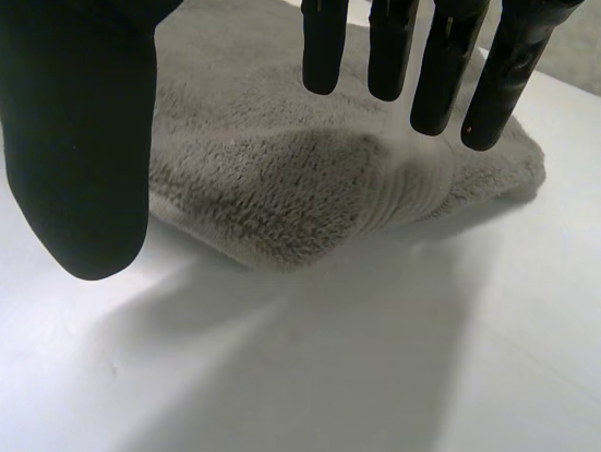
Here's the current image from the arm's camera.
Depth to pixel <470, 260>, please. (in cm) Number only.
27.6
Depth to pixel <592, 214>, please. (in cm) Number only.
33.3
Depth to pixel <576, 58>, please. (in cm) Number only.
54.4
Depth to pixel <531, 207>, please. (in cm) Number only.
32.6
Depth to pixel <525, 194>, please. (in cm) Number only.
33.5
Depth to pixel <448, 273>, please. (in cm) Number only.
26.5
